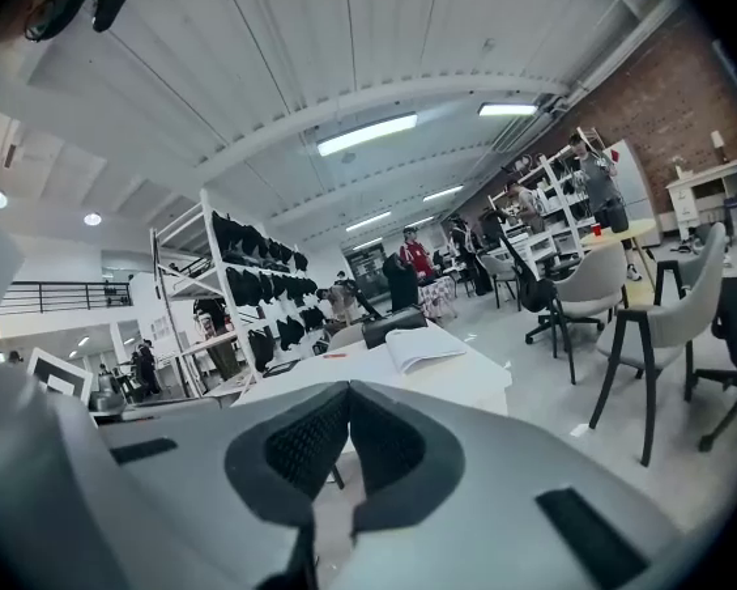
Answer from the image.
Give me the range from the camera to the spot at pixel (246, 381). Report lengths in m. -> About 1.02 meters.
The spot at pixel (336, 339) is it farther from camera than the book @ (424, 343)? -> yes
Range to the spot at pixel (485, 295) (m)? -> Roughly 3.32 meters from the viewpoint.
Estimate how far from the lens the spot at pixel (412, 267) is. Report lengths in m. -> I'd say 1.32 meters.
